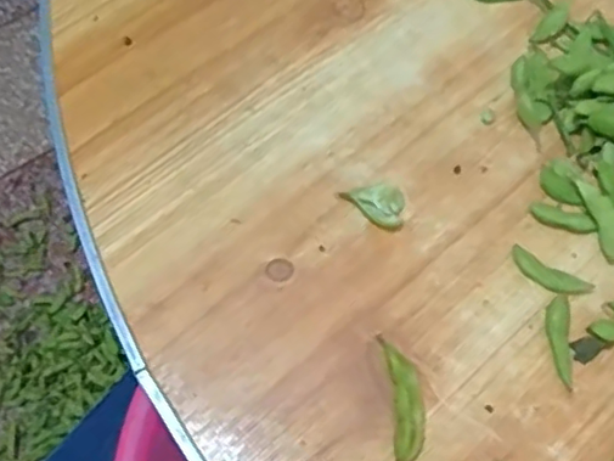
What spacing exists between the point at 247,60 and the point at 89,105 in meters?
0.09

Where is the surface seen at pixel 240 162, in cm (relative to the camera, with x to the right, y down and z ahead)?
(-3.4, -3.5, 36.9)

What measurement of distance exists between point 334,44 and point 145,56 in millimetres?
104

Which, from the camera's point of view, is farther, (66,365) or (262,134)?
(66,365)

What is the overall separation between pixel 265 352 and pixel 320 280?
4.3 centimetres

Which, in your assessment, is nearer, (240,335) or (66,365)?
(240,335)

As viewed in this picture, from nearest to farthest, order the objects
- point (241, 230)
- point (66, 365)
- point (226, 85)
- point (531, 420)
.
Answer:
point (531, 420) < point (241, 230) < point (226, 85) < point (66, 365)

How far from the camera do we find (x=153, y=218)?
35.5cm

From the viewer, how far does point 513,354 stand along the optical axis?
0.32m

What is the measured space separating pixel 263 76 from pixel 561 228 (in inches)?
7.00

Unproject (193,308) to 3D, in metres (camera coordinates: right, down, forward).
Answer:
(-0.052, 0.036, 0.331)

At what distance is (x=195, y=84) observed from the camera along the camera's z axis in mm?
389

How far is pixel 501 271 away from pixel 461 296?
0.02 meters

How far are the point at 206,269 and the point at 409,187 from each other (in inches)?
4.28

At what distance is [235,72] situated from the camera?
39.4 cm

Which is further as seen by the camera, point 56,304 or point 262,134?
point 56,304

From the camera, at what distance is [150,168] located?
14.53 inches

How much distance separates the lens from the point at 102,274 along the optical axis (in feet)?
1.12

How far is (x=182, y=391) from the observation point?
31.5cm

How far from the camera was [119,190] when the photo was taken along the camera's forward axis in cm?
36.4

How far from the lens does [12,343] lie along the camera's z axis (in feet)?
3.69

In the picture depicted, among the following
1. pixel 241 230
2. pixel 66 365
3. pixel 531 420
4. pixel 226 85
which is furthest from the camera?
pixel 66 365

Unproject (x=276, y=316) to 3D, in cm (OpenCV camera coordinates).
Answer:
(-1.4, 4.0, 32.8)
